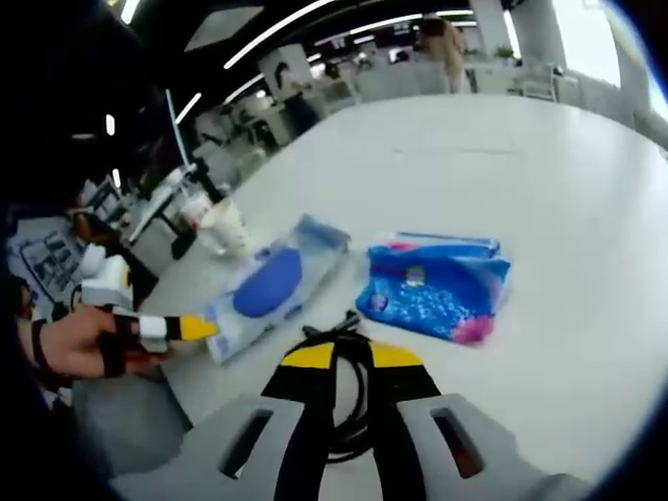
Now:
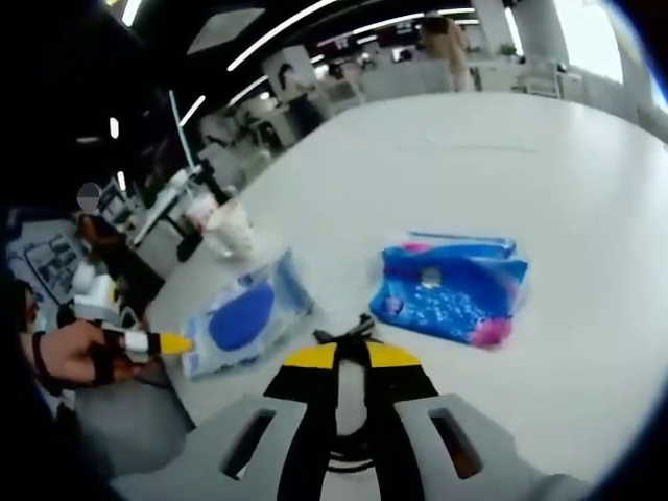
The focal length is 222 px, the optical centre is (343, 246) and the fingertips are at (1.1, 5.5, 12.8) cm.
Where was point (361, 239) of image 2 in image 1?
[350, 238]
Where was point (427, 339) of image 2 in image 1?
[411, 335]
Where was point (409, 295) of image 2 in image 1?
[394, 293]
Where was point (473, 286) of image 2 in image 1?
[457, 285]
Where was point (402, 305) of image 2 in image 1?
[387, 302]
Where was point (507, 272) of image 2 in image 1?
[490, 272]
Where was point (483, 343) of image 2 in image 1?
[466, 340]
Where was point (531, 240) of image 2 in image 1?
[517, 241]
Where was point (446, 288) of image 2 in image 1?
[429, 286]
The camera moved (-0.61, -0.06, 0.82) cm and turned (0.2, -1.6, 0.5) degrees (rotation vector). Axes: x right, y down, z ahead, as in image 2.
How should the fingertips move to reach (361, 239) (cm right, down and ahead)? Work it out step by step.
Same point in image 1: (350, 238)
Lens distortion: small
Without the rotation = (350, 238) rotated by (-0.2, 1.6, -0.5) degrees = (356, 239)
Parallax in x = 356 − 361 = -5 px, too small to triangulate
Depth by eye ≈ 27.4 cm
Right of the camera = (x − centre x) × depth ÷ focal length = (361 − 343) × 27.4 ÷ 222 = 2.2 cm
Down from the camera = (y − centre y) × depth ÷ focal length = (239 − 246) × 27.4 ÷ 222 = -0.9 cm
Offset = (right, down, depth) − fingertips = (2.2, -0.9, 27.4) − (1.1, 5.5, 12.8) = (1.1, -6.4, 14.6) cm
Between the fingers? no
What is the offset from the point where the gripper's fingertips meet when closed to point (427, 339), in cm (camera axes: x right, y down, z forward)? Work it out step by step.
Same point in image 1: (411, 335)
Lens distortion: too large to triangulate
Depth by eye ≈ 16.2 cm
Right of the camera ≈ 6.9 cm
Down from the camera ≈ 7.7 cm
Offset = (right, down, depth) − fingertips = (6.9, 7.7, 16.2) − (1.1, 5.5, 12.8) = (5.8, 2.2, 3.4) cm
Between the fingers? no
